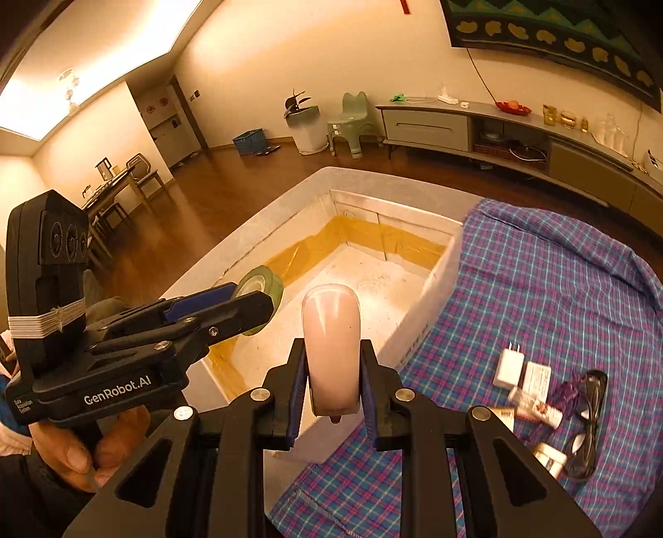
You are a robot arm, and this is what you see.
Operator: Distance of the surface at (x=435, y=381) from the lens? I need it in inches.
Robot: About 11.0 inches.
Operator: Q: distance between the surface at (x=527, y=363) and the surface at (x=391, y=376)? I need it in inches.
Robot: About 11.5 inches.
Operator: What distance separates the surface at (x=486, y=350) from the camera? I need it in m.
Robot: About 0.283 meters.
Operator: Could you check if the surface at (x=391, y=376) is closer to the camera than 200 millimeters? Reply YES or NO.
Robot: YES.
